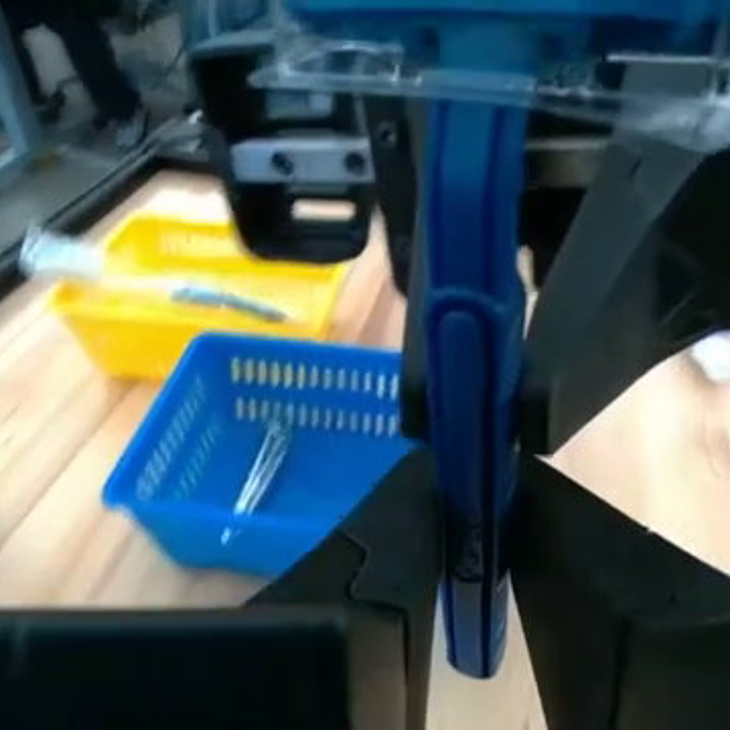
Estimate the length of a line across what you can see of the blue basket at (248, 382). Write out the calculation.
Physical span ≈ 12.1 cm
Edges: (195, 566), (330, 346)
Span in the image = √((330 - 195)² + (566 - 346)²) = 258 px
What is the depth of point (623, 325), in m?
0.090
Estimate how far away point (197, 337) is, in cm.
33.0
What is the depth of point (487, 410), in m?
0.074
